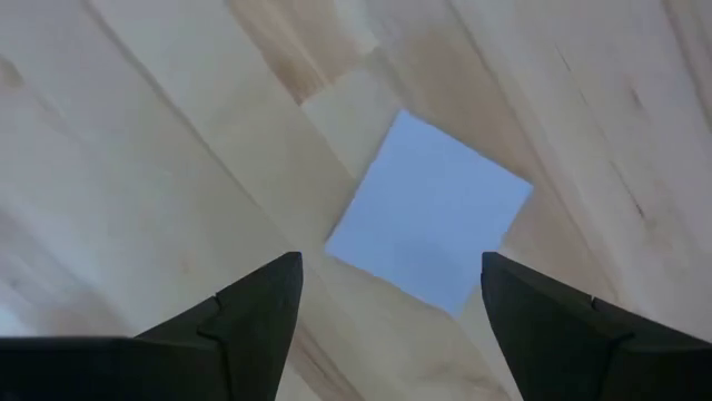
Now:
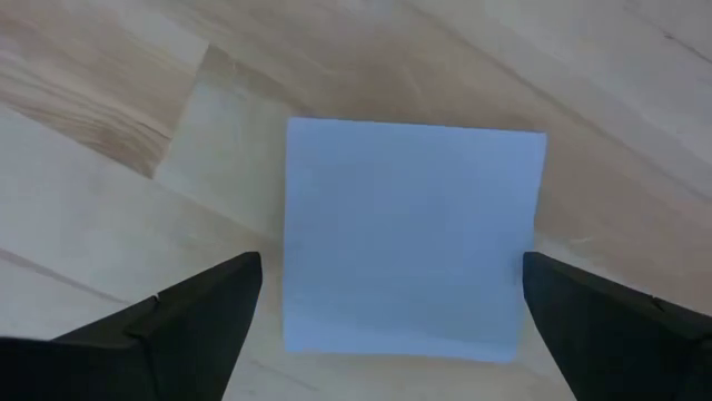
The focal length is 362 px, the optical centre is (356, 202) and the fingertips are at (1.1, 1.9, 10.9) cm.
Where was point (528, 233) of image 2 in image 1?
[497, 239]
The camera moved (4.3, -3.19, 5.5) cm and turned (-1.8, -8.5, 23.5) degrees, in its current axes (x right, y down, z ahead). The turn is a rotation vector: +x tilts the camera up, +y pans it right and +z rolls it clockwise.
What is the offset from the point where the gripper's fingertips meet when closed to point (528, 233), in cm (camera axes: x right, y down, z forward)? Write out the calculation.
Match in image 1: (497, 239)
Lens distortion: small
With the camera's turn undone = (497, 239) rotated by (1.8, 8.5, -23.5) degrees = (563, 155)
Disparity in y = 155 - 233 = -78 px
Pixels from centre = 155 - 202 = -47 px
Depth = (focal length * move down - pixels from centre * move ahead) / disparity = (362 * (-3.19) - (-47) * 5.5) / (-78) = (-1154.78 - (-258.5)) / (-78) = -896.28 / (-78) = 11.5 cm
Right of the camera = (x - centre x) * depth / focal length = (528 - 356) * 11.5 / 362 = 5.5 cm
Down from the camera = (y - centre y) * depth / focal length = (233 - 202) * 11.5 / 362 = 1.0 cm
Offset = (right, down, depth) - fingertips = (5.5, 1.0, 11.5) - (1.1, 1.9, 10.9) = (4.4, -0.9, 0.6) cm
Between the fingers? maybe
